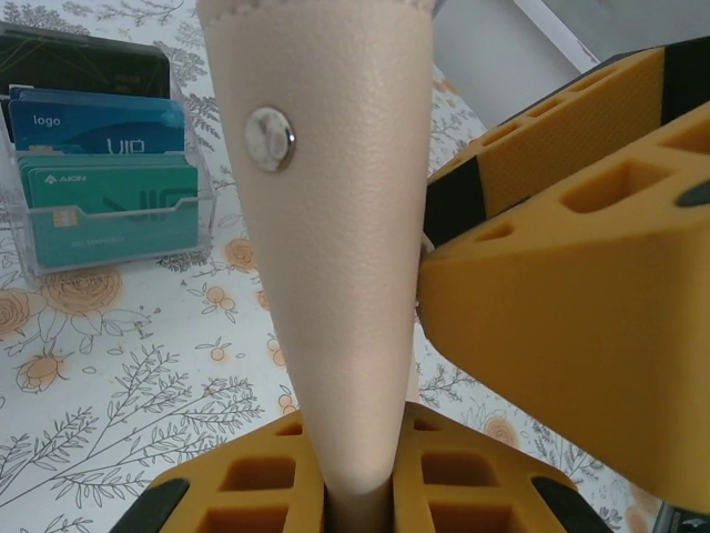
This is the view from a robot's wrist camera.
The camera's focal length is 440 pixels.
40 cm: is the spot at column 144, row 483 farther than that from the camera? No.
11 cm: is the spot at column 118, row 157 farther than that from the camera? Yes.
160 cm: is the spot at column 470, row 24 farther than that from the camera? No.
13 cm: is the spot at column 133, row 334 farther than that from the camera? Yes.
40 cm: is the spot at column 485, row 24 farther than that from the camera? Yes.
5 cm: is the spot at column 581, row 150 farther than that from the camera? Yes.
